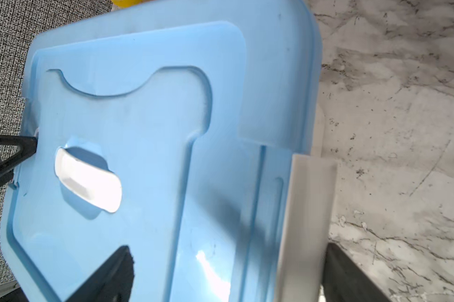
From the tips of the fingers, how far forward along the approach axis is the blue lid seen at (172, 89)? -> Around 0.06 meters.
Tell me if the tool tip is pointed at the blue lid seen at (172, 89) with no more than 0.03 meters of miss. (Y/N) -> N.
